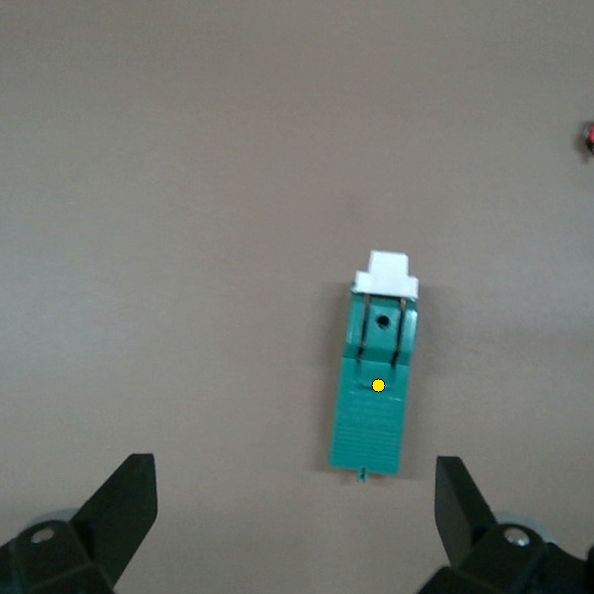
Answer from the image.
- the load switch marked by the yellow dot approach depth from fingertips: 13 centimeters
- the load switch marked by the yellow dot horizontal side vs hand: Right
